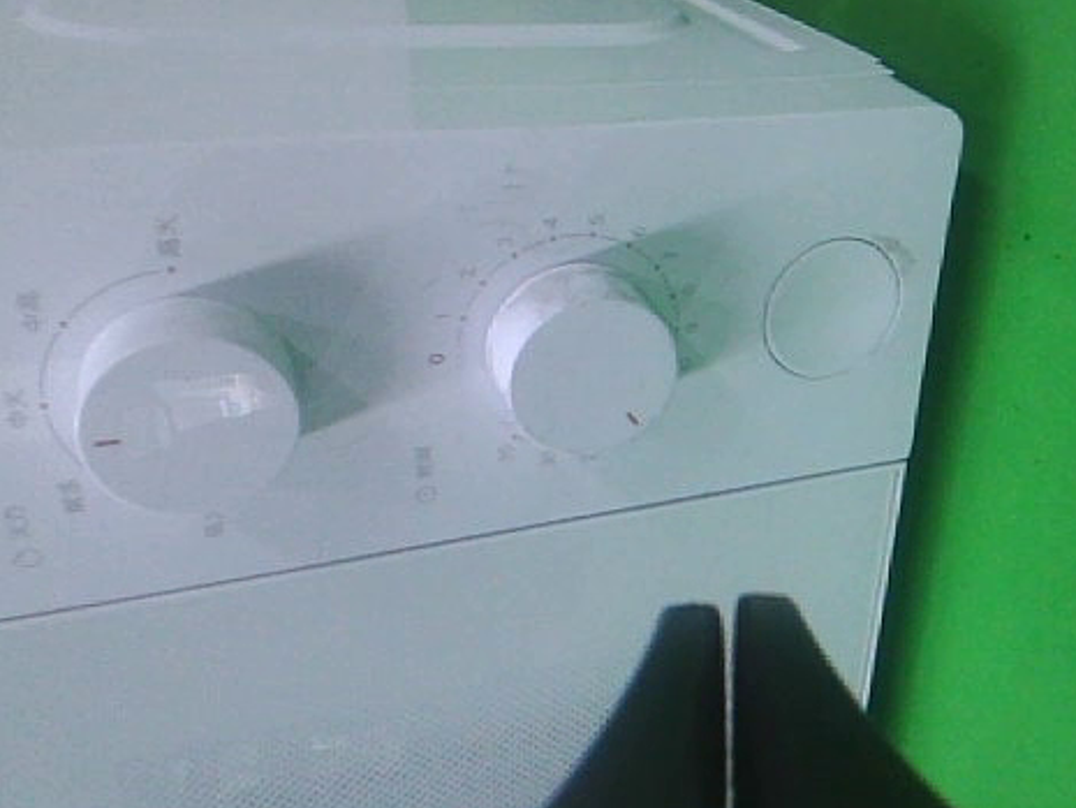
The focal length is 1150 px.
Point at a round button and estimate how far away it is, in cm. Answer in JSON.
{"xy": [834, 302], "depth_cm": 25.6}
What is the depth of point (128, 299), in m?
0.207
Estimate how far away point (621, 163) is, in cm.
22.6
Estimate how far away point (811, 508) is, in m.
0.284
